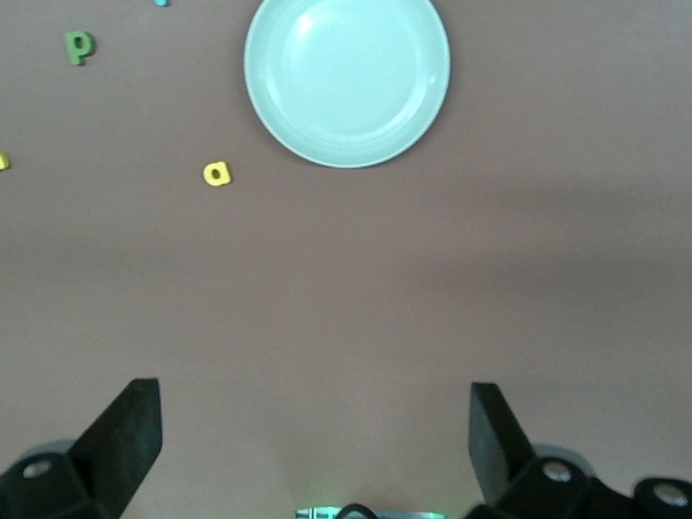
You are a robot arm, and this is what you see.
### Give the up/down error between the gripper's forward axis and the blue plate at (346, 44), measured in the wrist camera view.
17.4 cm up

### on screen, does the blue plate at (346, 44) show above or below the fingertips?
above

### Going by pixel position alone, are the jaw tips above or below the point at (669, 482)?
above

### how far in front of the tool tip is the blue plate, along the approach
38.5 cm

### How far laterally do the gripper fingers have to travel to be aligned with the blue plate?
0.6 cm right

